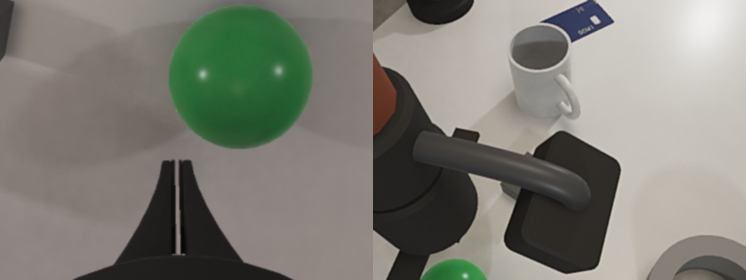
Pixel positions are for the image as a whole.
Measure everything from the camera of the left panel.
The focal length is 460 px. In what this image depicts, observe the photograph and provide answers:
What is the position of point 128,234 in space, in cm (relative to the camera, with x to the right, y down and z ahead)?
(-3.9, 6.2, 30.2)

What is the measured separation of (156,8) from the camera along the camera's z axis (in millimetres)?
221

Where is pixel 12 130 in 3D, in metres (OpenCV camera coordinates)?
(-0.098, -0.005, 0.255)

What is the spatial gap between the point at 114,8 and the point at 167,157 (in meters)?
0.09

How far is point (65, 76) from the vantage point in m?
0.24

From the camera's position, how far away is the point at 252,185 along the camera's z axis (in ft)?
0.93

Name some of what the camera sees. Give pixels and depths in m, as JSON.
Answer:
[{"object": "ball", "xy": [240, 77], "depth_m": 0.176}]

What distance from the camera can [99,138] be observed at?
26.0cm

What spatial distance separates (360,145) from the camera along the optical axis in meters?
0.27

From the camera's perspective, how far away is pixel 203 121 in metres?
0.19

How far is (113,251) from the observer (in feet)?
1.01

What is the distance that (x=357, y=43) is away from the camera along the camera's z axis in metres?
0.24
